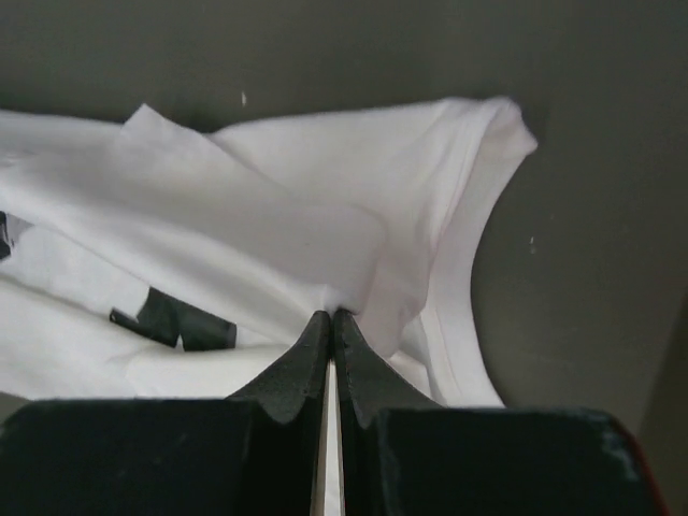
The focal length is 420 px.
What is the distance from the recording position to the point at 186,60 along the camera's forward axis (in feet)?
0.84

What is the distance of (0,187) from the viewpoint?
0.659 ft

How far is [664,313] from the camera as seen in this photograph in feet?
0.67

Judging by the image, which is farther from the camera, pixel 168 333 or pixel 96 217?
pixel 168 333

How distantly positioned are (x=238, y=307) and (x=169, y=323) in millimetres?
129

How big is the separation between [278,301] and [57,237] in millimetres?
220

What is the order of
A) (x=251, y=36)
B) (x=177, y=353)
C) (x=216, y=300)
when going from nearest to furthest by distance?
(x=216, y=300), (x=251, y=36), (x=177, y=353)

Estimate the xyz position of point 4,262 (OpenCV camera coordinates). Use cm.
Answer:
(-26.4, 0.1, 32.4)

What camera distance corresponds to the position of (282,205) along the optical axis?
0.22m

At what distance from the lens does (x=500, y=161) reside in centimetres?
21.1

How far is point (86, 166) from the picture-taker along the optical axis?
21.9 cm

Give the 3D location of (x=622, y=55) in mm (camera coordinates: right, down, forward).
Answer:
(129, -95, 193)

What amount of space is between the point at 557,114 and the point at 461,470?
0.22m

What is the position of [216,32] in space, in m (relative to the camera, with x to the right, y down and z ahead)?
(-0.075, -0.136, 0.247)

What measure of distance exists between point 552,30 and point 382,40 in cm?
8.3

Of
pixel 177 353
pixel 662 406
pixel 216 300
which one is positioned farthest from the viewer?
pixel 177 353

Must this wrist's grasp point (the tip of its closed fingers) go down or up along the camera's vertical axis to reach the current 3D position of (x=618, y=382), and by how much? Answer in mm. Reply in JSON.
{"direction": "down", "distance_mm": 42}

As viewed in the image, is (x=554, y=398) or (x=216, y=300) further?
(x=554, y=398)

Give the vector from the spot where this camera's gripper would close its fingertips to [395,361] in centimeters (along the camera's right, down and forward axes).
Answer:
(3.2, 3.6, 8.8)

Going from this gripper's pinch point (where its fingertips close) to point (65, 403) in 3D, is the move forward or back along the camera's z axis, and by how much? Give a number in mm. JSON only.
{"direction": "back", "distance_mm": 115}

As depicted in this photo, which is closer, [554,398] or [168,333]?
[554,398]

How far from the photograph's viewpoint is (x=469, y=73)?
21.2 cm

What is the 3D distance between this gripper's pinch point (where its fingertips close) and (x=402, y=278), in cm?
6.1

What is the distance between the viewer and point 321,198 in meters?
0.22

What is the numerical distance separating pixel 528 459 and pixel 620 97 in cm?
22.1

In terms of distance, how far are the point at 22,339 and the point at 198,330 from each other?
0.537 ft

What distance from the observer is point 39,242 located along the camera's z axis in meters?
0.31
